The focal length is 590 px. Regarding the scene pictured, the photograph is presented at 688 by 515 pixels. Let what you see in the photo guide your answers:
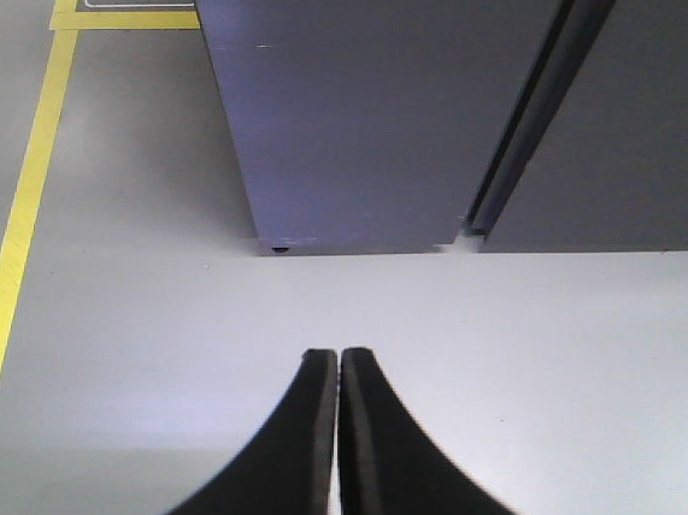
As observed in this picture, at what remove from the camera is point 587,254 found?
1.145m

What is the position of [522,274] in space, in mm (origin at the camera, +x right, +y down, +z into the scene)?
(336, 33, 1128)

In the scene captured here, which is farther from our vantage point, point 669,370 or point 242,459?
point 669,370

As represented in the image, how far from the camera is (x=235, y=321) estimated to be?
110.3cm

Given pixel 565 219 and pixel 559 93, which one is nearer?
pixel 559 93

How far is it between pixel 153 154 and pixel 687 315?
1.081m

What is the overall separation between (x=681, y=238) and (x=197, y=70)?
3.431 feet

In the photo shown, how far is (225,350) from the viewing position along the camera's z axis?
3.552 ft

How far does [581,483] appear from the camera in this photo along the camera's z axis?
99.3 centimetres

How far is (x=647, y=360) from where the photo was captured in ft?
3.498

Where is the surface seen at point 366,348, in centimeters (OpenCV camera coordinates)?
(4.1, 16.5, 108.0)

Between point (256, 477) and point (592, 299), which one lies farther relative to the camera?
point (592, 299)

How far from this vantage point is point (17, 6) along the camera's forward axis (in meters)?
1.429

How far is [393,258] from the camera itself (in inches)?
44.95

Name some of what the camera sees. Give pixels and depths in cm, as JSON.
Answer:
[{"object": "dark slit", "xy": [535, 106], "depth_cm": 77.6}]

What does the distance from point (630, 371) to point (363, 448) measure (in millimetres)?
1112

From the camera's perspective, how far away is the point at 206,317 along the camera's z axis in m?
1.109

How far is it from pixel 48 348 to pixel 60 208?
289mm
